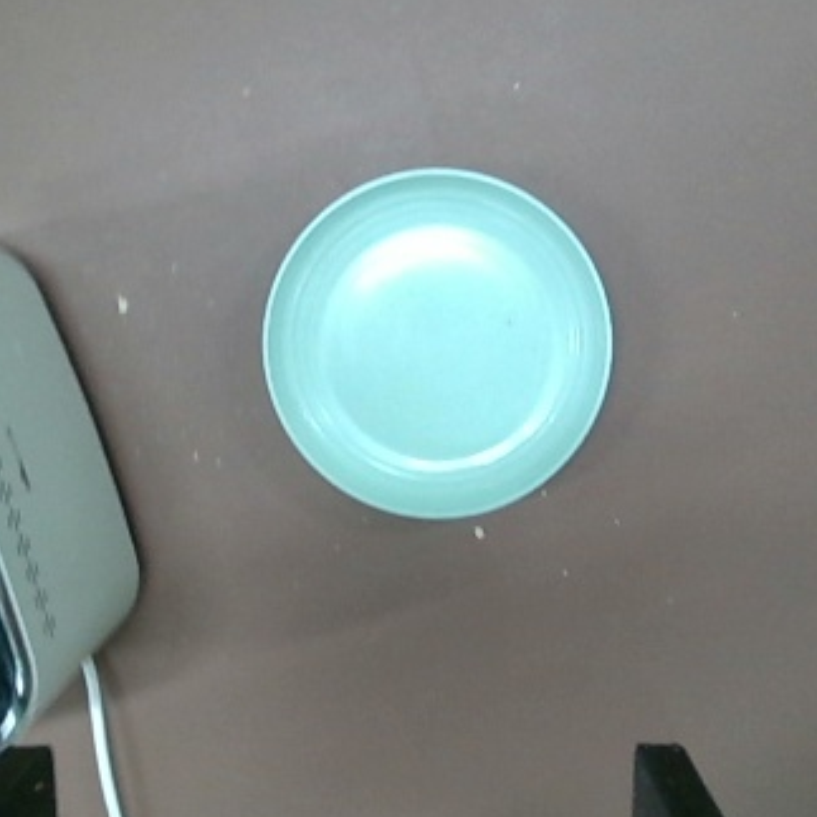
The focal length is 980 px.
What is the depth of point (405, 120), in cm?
56.6
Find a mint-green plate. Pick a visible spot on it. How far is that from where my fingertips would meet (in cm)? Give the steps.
Where the fingertips would meet: at (348, 765), depth ≈ 16.4 cm
Mint-green plate: at (438, 309), depth ≈ 57.3 cm
Ahead = object depth - fingertip depth = 57.3 - 16.4 = 40.9 cm
Right of the fingertips ≈ 2.7 cm
Down from the fingertips ≈ -11.2 cm
Total distance = √(ahead² + right² + down²) = √(40.9² + 2.7² + (-11.2)²) = 42.5 cm
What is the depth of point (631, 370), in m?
0.581
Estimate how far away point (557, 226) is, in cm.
54.7
